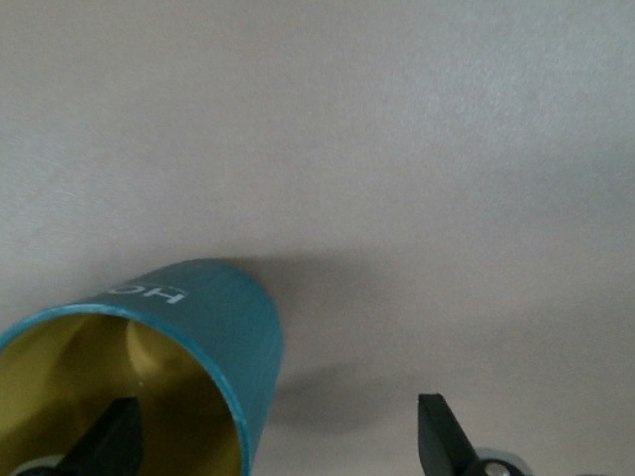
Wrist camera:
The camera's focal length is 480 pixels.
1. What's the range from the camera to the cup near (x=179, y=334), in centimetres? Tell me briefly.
Close to 11.8 cm.
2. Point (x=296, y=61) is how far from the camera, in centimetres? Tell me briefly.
Around 20.2 cm.
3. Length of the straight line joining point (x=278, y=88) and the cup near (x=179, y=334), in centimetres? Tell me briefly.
Estimated: 12.4 cm.
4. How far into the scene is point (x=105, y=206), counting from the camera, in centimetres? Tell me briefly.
It's about 21.2 cm away.
